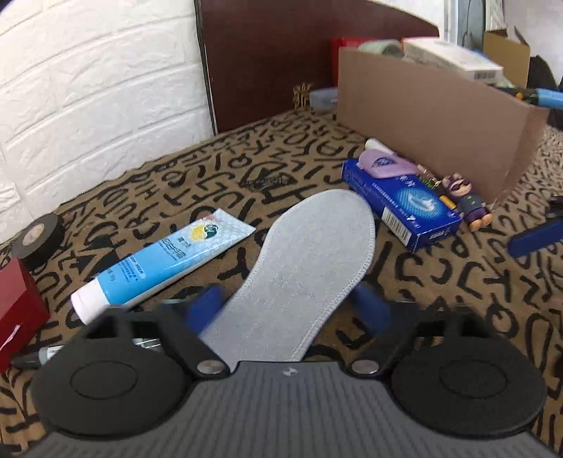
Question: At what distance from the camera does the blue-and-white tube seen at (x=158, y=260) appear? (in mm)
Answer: 141 millimeters

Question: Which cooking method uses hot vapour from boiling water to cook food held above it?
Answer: Steaming

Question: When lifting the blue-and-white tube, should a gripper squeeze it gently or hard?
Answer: Gently

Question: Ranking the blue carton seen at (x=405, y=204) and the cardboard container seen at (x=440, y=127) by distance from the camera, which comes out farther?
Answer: the cardboard container

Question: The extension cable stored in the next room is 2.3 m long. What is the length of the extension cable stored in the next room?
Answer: 2.3 m

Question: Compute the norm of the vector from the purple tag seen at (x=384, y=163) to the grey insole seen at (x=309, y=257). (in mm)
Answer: 117 millimeters

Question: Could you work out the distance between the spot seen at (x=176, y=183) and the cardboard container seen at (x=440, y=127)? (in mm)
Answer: 265 millimeters

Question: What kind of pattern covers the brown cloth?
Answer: It has a dark, irregular pattern of spots and blotches.

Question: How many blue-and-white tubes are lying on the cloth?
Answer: There is one blue-and-white tube.

